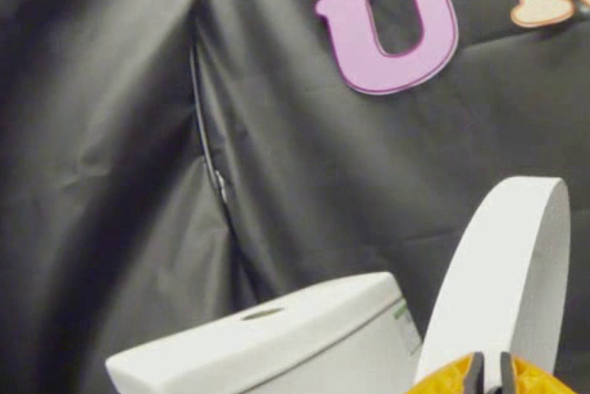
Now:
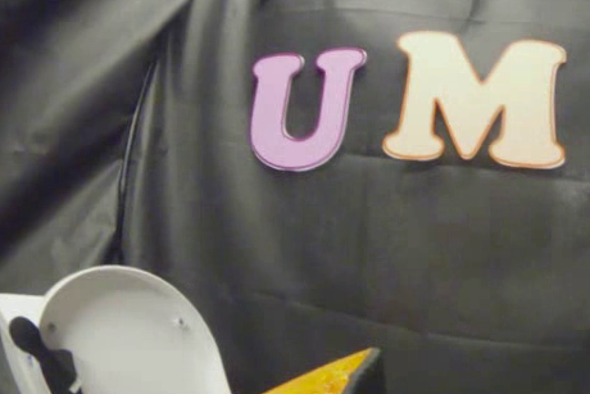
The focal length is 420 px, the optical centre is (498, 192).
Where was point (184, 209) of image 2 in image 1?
[295, 178]
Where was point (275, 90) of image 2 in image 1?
[353, 19]
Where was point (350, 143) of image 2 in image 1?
[467, 34]
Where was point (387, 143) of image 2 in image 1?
[516, 15]
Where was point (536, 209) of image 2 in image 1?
out of view
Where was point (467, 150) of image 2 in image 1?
out of view
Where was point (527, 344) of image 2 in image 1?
out of view
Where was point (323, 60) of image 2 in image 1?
out of view
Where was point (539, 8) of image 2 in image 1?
out of view
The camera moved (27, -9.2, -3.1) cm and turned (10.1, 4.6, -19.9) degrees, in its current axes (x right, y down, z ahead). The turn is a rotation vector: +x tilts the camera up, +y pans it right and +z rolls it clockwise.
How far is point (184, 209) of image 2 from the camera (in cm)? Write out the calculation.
Same point in image 1: (295, 178)
Lens distortion: too large to triangulate
Depth by eye ≈ 76.1 cm
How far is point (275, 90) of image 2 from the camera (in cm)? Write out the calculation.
Same point in image 1: (353, 19)
Lens distortion: too large to triangulate
Depth by eye ≈ 80.0 cm
